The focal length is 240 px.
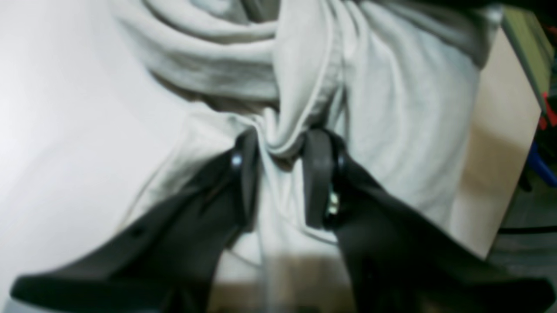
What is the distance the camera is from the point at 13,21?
8.2cm
